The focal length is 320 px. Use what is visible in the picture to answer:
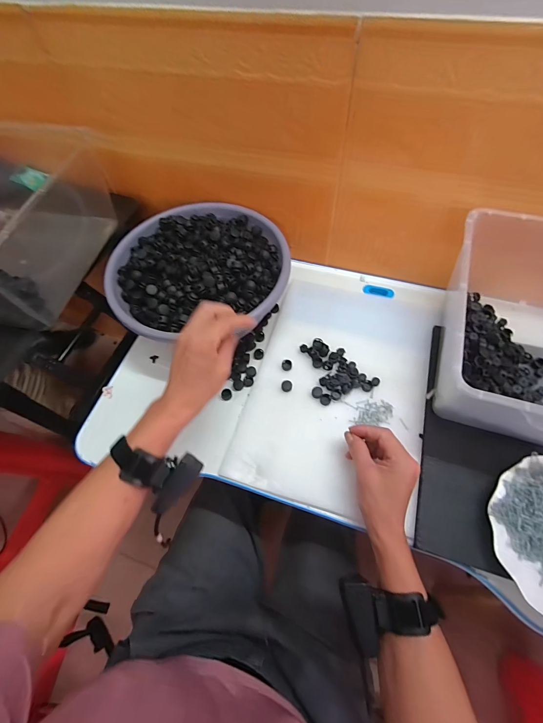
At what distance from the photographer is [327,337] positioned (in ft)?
1.898

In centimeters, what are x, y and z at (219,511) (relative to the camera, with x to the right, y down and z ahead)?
(-9.9, 28.2, 60.7)

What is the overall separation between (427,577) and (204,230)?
1.152 metres

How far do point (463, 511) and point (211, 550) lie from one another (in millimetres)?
387

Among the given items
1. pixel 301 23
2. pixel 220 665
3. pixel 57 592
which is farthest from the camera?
pixel 220 665

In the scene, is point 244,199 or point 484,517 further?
point 244,199

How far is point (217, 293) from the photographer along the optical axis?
19.07 inches

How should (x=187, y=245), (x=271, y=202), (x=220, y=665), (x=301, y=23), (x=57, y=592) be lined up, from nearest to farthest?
(x=57, y=592)
(x=301, y=23)
(x=220, y=665)
(x=187, y=245)
(x=271, y=202)

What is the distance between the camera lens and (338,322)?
0.597 meters

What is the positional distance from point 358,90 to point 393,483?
1.565ft

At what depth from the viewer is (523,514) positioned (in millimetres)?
387

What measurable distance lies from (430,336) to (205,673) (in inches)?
22.02

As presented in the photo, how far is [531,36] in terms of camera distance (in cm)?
31.6

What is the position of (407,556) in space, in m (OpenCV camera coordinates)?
(0.151, 0.217, 0.359)

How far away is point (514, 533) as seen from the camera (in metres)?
0.380

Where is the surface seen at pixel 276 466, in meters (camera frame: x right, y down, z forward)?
(0.007, 0.151, 0.466)

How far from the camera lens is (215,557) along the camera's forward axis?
529mm

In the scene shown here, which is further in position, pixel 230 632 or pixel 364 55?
pixel 230 632

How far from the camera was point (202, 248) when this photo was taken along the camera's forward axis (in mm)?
523

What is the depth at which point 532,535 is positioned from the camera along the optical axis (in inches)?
14.92

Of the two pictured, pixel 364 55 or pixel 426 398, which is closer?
pixel 364 55

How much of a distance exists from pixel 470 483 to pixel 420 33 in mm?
519

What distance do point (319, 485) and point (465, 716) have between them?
0.242 m
